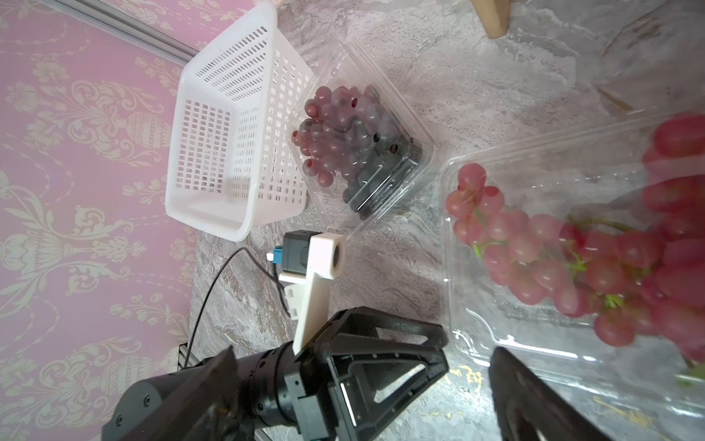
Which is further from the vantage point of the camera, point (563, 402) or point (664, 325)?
point (664, 325)

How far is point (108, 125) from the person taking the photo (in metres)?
0.60

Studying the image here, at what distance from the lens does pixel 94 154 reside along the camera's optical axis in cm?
58.8

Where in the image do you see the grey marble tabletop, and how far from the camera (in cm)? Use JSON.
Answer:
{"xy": [489, 89], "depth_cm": 22.9}

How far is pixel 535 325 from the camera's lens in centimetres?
19.7

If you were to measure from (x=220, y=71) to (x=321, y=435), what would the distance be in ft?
1.68

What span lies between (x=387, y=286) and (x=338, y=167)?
0.13m

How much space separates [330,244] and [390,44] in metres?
0.24

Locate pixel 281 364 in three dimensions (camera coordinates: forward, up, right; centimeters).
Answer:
(21.7, -11.1, -5.8)

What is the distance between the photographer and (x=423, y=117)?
27.1cm

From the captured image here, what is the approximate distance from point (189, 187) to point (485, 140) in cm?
54.2

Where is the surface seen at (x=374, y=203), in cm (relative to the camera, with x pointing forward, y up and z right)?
(24.4, 1.5, 2.1)

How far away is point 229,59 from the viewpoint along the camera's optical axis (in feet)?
1.34

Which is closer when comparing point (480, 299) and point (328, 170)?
point (480, 299)

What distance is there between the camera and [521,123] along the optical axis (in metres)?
0.21

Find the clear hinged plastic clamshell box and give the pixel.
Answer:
(465, 336)

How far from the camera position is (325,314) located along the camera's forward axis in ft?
0.75

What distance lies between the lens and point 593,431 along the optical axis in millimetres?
61

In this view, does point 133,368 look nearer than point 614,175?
No

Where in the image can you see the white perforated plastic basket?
[212,217]
